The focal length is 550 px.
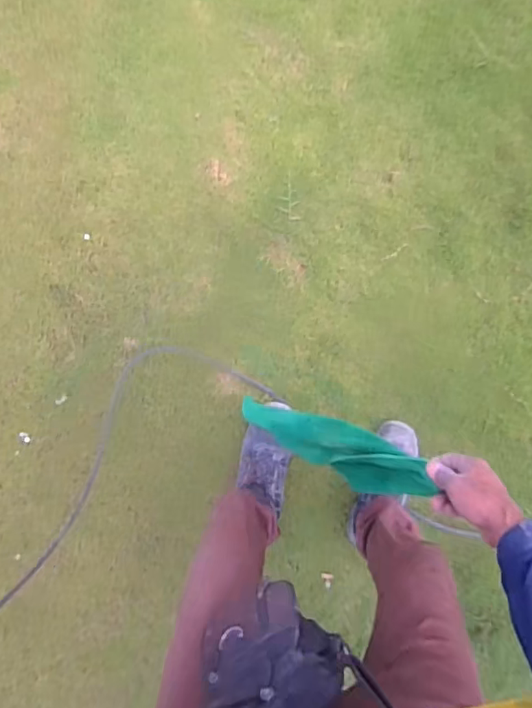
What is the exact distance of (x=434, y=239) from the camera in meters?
1.156

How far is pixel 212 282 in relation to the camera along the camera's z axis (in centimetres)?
124.6

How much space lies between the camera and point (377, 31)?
3.646 feet

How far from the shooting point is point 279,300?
1221 mm

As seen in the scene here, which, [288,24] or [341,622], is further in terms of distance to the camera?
[341,622]

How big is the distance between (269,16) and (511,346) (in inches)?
35.54

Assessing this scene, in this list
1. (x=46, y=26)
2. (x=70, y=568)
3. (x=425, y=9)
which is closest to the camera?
(x=425, y=9)

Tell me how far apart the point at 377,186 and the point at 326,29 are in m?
0.363

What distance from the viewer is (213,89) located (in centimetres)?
117.3

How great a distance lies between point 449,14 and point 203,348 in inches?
35.69

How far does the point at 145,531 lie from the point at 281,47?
1.166 metres

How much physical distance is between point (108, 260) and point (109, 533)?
65.0 centimetres

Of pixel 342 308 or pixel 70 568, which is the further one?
pixel 70 568

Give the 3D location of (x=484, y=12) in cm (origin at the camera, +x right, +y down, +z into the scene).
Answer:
(46.2, -72.4, 107.1)

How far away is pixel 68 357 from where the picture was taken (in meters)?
1.319

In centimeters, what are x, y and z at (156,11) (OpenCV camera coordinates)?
(-24.3, -76.4, 115.9)

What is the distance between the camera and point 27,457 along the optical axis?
1348 millimetres

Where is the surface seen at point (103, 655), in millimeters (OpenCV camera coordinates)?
(-387, 719, 1417)

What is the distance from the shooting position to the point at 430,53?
1103 mm

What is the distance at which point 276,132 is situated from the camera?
1183 mm

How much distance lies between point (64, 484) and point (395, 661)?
912 mm

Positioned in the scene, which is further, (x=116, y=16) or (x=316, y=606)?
(x=316, y=606)

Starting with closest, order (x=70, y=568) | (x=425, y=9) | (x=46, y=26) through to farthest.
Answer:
(x=425, y=9) < (x=46, y=26) < (x=70, y=568)
